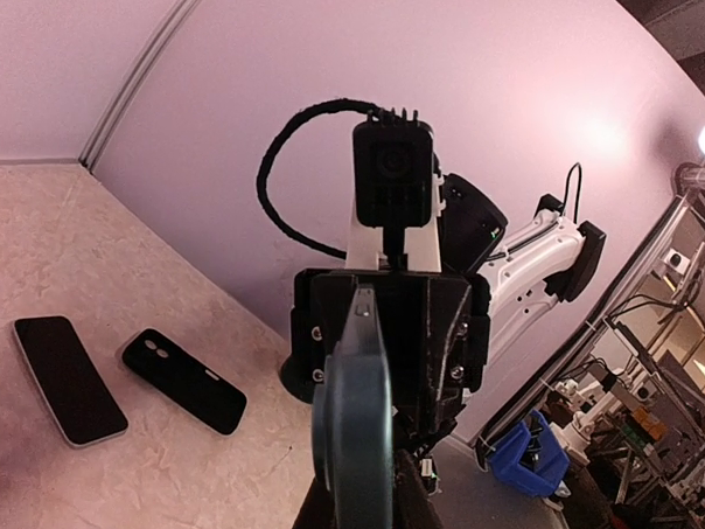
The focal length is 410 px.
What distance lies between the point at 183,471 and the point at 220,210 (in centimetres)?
51.4

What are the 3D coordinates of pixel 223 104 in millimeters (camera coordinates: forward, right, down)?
(705, -241, -297)

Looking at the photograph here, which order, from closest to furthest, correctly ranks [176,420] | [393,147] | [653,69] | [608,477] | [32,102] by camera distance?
1. [393,147]
2. [176,420]
3. [32,102]
4. [653,69]
5. [608,477]

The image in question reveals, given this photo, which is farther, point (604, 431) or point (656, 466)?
point (604, 431)

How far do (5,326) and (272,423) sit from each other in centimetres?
33.1

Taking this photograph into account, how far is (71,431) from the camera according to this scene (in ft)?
0.893

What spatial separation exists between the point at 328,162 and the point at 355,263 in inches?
20.50

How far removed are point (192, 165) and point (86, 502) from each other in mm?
630

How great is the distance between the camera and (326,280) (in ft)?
0.659

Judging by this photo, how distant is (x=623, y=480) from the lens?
278.5cm

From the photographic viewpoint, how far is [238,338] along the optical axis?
1.980 ft

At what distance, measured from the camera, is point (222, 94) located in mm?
702

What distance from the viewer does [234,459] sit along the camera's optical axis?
1.275 ft

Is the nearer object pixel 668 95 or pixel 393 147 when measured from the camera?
pixel 393 147

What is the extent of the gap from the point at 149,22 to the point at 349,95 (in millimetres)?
417

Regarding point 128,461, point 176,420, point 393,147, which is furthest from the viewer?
point 176,420

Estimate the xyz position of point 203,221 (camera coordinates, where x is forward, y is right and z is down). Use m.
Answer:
(0.751, -0.284, -0.082)

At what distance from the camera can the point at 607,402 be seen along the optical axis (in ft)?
3.824

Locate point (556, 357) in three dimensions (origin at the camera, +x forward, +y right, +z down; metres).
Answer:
(0.743, 0.407, 0.187)

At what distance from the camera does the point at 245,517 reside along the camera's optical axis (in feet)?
1.086

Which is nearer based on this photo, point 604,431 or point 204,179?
point 204,179

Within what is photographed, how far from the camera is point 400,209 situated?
18.4 centimetres

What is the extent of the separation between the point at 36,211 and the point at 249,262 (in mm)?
395
